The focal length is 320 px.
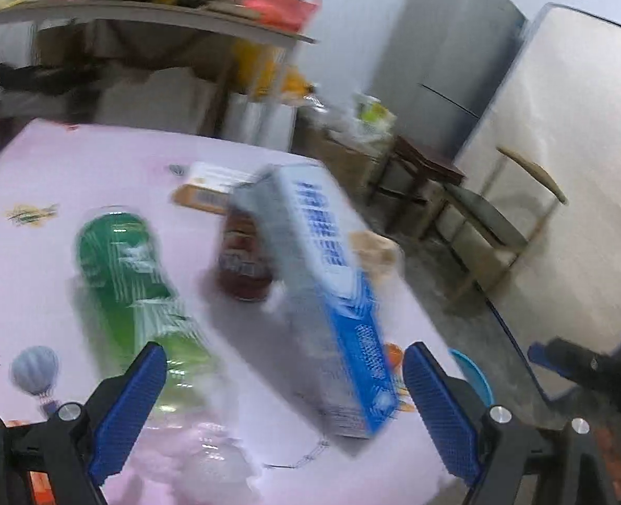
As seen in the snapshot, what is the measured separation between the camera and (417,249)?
161.8cm

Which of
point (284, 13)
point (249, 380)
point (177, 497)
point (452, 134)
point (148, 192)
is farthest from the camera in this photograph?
point (452, 134)

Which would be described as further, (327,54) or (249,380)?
(327,54)

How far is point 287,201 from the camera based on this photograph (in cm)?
20.5

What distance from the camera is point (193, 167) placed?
0.392m

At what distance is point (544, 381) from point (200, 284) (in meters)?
1.562

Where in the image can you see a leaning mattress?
(605, 157)

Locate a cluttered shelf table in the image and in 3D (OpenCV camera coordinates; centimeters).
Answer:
[135,16], at (-44.0, -63.5, 58.1)

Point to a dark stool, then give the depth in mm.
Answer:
(422, 167), 1376 mm

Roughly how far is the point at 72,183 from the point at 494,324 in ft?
5.472

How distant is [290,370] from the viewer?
0.828 feet

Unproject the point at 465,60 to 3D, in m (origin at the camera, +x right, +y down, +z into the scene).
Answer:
(0.954, -1.139, 1.503)

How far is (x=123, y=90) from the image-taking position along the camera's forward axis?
0.997m

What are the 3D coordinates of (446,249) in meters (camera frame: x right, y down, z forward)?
(0.799, -0.019, 1.765)

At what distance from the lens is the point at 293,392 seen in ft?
0.771

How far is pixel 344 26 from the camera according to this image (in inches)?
70.51

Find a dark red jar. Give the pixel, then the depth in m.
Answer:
[242, 261], 0.258 m

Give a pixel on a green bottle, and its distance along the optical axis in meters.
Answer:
(135, 288), 0.187 meters

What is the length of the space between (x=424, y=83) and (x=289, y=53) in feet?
3.793

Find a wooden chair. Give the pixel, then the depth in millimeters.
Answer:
(500, 230), 1119 millimeters

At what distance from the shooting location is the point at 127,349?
169 mm

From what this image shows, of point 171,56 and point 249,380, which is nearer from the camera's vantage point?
point 249,380

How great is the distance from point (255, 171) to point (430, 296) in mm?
1059
